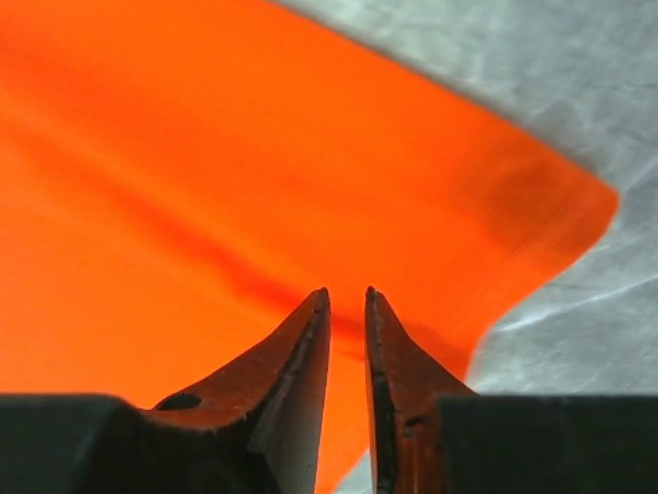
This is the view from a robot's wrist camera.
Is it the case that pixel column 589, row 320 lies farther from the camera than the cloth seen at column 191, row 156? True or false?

True.

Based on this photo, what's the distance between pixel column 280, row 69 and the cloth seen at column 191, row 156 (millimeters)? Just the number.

43

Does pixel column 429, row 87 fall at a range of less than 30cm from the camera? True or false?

True.

